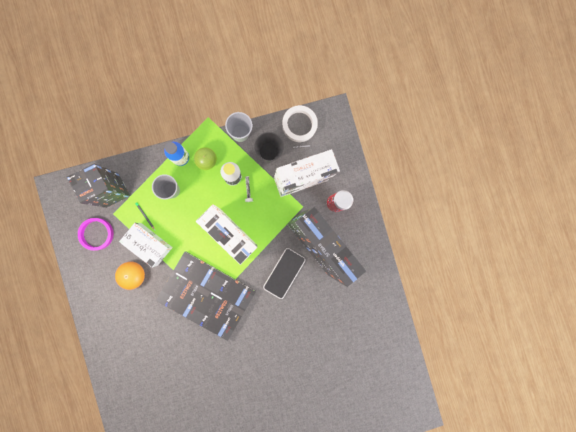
Could you estimate how far the cup at (165, 187) is from the camera? Give it in feet. Digits only.
Answer:
4.2
Could you estimate how far the bottle at (231, 173) is from the camera? Give it in feet. Digits only.
Answer:
3.7
Could you estimate how far the box at (145, 244) is from the camera? Give it in feet. Digits only.
Answer:
3.9
Could you estimate how far the spot at pixel (152, 136) is from the camera? Give it in feet. Digits only.
Answer:
6.7
Could you estimate how far the spot at pixel (264, 384) is from the camera? Give it in feet. Digits only.
Answer:
4.2
Could you estimate how far the spot at pixel (163, 187) is from the camera? Give it in feet. Digits only.
Answer:
4.2
